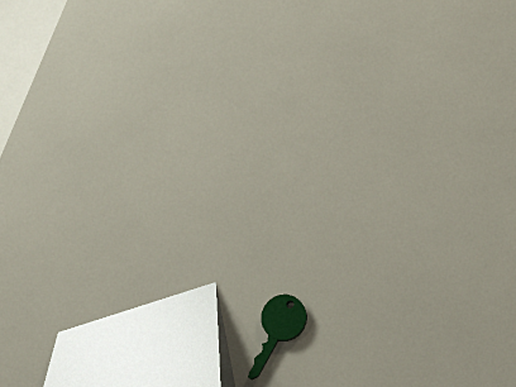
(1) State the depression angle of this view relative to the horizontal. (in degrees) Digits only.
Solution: 57
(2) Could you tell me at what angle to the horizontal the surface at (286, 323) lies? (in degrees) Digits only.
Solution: 0
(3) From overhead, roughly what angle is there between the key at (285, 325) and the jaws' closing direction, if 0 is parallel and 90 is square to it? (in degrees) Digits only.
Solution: 76
